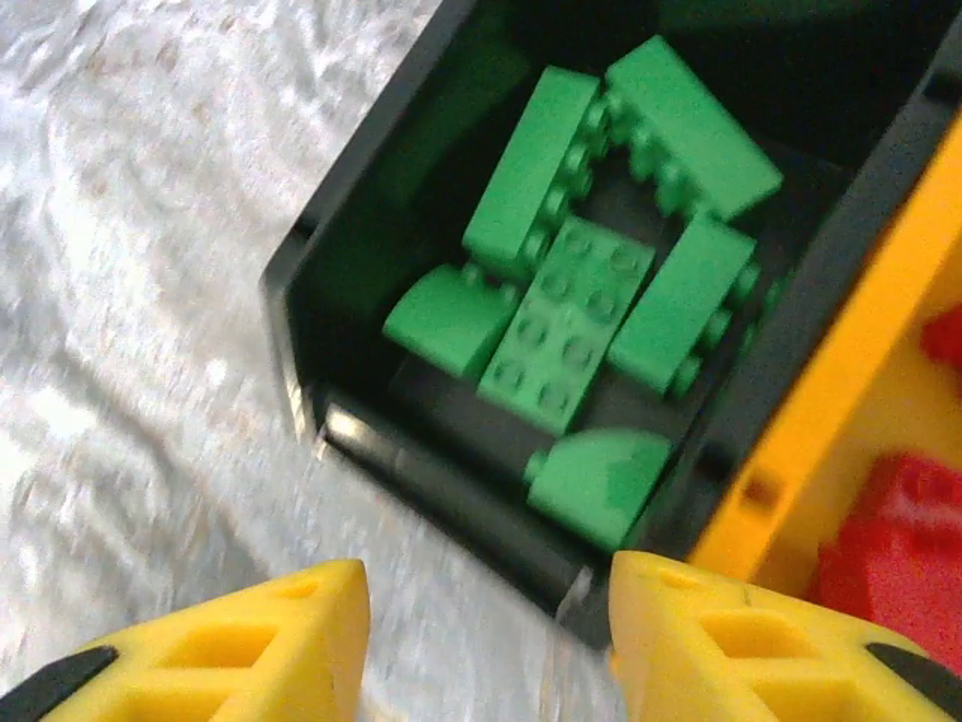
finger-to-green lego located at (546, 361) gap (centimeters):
10.0
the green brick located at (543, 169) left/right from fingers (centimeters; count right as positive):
1.9
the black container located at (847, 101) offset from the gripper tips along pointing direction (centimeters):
11.2
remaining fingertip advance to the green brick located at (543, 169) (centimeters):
12.4
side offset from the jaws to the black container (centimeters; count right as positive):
10.3
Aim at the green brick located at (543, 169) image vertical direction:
up
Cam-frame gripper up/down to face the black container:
up
